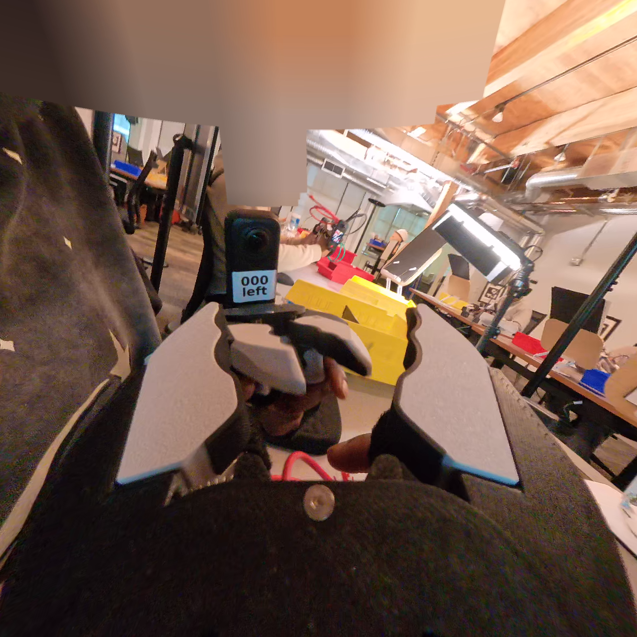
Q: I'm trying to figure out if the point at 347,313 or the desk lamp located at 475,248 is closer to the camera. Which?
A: point at 347,313
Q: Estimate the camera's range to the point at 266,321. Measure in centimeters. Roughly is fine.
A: 21
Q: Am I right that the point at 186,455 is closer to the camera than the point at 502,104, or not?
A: yes
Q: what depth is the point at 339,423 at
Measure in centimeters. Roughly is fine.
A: 34
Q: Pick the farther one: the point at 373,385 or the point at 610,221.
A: point at 610,221
